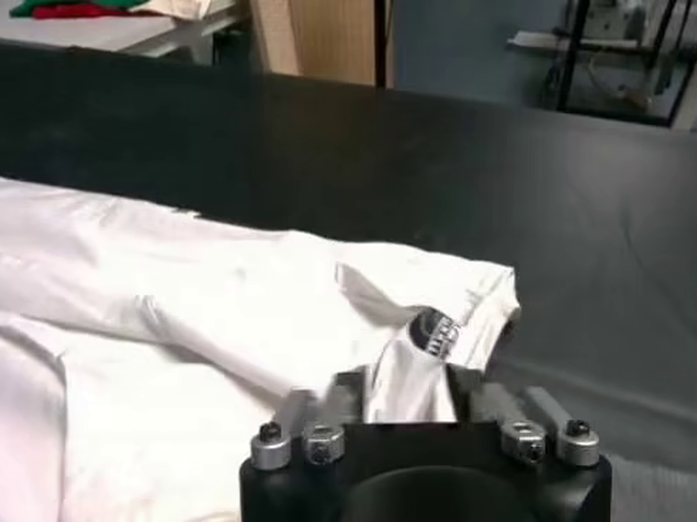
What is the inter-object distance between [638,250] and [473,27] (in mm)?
3697

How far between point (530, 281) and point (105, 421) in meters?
0.280

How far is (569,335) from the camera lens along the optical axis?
0.934 feet

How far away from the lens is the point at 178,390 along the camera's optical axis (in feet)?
0.915

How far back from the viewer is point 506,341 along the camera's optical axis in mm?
286

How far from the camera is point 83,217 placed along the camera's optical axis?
0.373 m

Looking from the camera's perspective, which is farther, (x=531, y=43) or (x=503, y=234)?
(x=531, y=43)

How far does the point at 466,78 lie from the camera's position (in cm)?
274.1

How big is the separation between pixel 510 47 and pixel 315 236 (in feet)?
10.879

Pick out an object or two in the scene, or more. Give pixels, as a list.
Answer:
- small dark printed logo (437, 334)

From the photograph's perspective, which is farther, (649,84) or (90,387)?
(649,84)

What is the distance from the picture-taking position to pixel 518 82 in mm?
2668

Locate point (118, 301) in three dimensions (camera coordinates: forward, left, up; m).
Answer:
(0.306, 0.145, -0.026)

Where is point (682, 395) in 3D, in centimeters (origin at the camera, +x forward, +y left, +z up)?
(24.7, -18.9, -7.6)

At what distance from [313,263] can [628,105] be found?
2611 mm

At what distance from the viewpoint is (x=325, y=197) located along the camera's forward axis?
0.418 m

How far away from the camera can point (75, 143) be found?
528 millimetres
